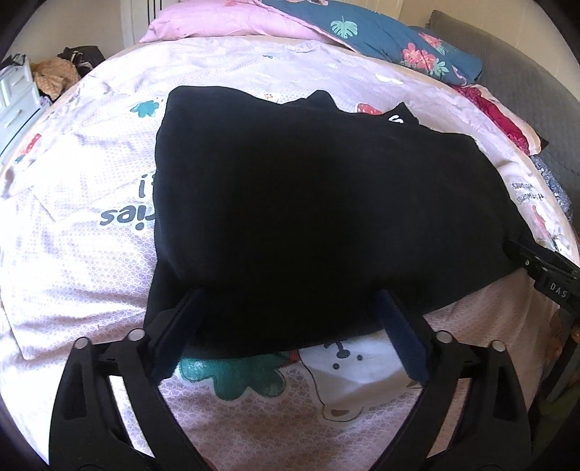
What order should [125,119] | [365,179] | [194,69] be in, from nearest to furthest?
[365,179] → [125,119] → [194,69]

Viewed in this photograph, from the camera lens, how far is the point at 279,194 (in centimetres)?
13.2

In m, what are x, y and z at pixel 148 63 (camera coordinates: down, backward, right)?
(-0.360, -0.304, -0.306)

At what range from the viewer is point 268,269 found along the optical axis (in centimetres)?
11.5

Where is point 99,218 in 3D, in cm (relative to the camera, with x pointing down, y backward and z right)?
(-1.0, -13.0, -15.2)

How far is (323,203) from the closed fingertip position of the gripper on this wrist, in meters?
0.055

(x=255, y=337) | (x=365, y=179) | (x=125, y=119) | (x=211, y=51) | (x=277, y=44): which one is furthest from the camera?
(x=277, y=44)

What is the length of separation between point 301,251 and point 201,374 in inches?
3.41

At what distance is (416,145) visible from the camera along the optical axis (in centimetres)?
18.9

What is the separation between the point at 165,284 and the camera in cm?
10.6

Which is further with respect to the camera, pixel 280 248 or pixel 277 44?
pixel 277 44

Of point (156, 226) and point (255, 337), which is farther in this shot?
point (156, 226)

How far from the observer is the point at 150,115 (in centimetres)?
19.4

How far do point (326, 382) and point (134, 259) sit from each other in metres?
0.138

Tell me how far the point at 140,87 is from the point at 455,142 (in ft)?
1.600

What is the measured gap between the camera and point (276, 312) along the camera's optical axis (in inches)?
4.25

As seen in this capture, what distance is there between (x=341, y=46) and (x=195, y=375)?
1.076m

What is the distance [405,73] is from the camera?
1.989ft

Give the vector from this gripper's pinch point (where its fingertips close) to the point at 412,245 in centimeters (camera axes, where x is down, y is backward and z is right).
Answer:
(-2.5, -0.3, 8.2)

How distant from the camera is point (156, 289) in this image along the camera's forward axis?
105 millimetres

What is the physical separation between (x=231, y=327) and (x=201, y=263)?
0.037 meters

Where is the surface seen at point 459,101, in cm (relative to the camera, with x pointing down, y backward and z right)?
(-44.3, -50.1, 58.2)

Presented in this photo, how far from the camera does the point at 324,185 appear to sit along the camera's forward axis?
0.141m

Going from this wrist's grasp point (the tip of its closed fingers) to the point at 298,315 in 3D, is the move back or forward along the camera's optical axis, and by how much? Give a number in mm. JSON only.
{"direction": "back", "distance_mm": 22}

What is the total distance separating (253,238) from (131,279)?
85 millimetres

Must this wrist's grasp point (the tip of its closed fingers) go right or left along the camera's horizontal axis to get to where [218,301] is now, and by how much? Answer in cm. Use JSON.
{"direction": "left", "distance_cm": 3.6}

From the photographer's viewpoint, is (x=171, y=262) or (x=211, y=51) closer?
(x=171, y=262)
